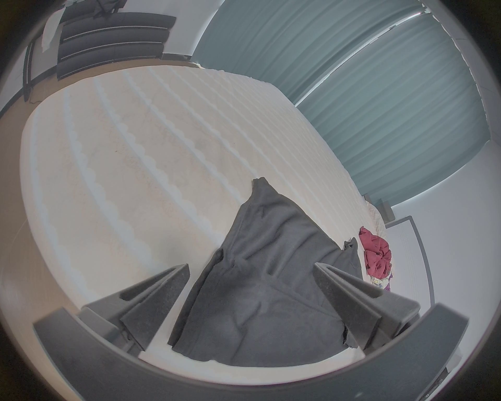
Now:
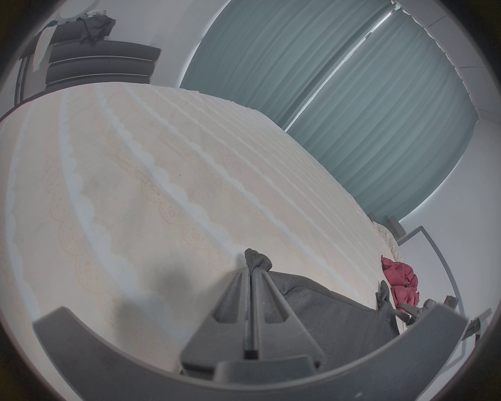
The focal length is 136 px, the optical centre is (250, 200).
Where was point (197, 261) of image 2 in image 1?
[247, 180]
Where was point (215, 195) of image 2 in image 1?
[250, 155]
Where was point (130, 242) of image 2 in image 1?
[223, 169]
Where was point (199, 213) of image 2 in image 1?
[245, 162]
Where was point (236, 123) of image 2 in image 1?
[256, 104]
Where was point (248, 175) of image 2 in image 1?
[265, 146]
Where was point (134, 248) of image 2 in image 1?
[225, 172]
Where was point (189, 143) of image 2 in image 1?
[233, 124]
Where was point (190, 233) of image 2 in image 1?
[243, 169]
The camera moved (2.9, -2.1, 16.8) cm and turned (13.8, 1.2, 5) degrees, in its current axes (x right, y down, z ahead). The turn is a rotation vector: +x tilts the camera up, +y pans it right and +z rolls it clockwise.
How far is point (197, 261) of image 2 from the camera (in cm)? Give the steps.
In image 1: (247, 180)
Lens distortion: too large to triangulate
Depth by eye ≈ 9.4 cm
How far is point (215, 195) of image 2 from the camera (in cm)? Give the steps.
In image 1: (250, 155)
Lens distortion: small
Corrected for the turn = (250, 155) rotated by (-13.8, -1.2, -5) degrees = (245, 190)
Parallax in x = 245 - 215 = 30 px
Pixels from centre = 245 - 250 = -5 px
Depth = (focal length × move right - pixels from centre × move ahead) / parallax = (136 × 2.9 - (-5) × 16.8) / 30 = (394.4 - (-84)) / 30 = 478.4 / 30 = 15.9 cm
